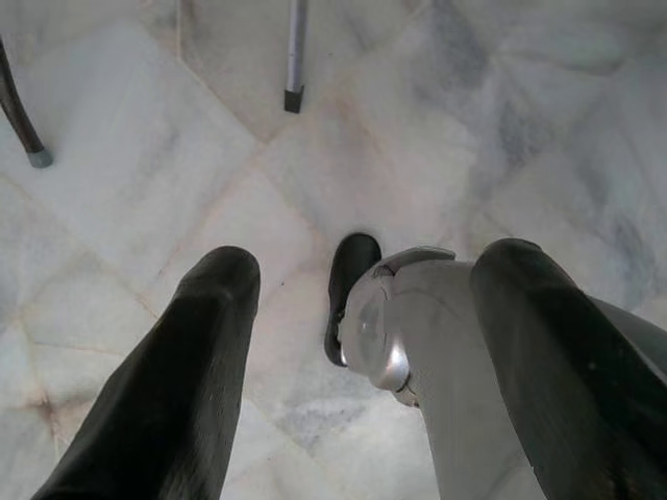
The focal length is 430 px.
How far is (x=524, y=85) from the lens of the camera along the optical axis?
0.59 meters

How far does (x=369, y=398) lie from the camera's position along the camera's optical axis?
0.62 m

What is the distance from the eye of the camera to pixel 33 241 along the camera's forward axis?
1.913ft

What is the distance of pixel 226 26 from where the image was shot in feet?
1.85

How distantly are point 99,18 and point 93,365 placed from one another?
0.48 metres

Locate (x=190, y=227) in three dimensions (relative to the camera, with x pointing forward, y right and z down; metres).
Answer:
(0.590, -0.204, -0.029)

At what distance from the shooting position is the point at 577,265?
24.33 inches

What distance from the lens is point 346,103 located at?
58.2 cm

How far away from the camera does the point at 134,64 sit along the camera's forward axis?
565 millimetres

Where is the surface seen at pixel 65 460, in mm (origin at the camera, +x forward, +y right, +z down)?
(67, -43, 34)

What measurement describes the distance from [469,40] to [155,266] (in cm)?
53.9

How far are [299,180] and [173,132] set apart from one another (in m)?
0.18

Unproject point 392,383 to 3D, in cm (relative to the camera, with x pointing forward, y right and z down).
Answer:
(28.2, 3.7, 9.0)

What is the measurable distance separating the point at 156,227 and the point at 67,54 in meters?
0.25

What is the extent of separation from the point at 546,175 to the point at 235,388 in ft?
2.06

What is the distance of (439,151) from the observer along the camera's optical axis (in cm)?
59.5

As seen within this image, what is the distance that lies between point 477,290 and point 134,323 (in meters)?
0.60

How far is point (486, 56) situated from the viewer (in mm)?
586
